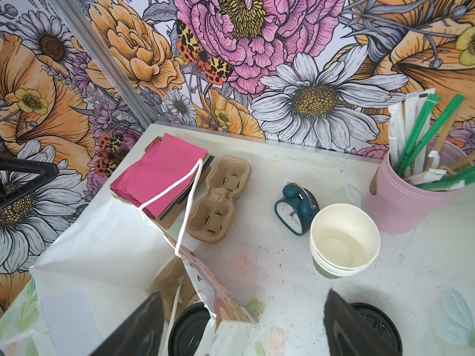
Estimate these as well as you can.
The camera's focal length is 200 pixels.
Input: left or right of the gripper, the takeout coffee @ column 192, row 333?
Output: Left, as far as I can tell.
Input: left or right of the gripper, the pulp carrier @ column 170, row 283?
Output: Left, as far as I can tell.
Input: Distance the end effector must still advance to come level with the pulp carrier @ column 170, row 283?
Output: Something like 23.5 cm.
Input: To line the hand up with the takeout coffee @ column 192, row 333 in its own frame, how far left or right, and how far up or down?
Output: Move the gripper 6.6 cm to the left and 19.3 cm down.
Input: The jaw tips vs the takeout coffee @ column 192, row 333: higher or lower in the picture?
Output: In the picture, the jaw tips appear higher than the takeout coffee @ column 192, row 333.
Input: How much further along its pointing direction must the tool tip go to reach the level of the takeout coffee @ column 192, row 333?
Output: The takeout coffee @ column 192, row 333 is 9.5 cm ahead.
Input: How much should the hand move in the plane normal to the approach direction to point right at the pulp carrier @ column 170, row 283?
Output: The sideways and vertical offset from the gripper's axis to the pulp carrier @ column 170, row 283 is 15.1 cm to the left and 27.4 cm down.
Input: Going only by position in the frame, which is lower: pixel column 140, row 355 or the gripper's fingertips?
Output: In the frame, pixel column 140, row 355 appears lower than the gripper's fingertips.
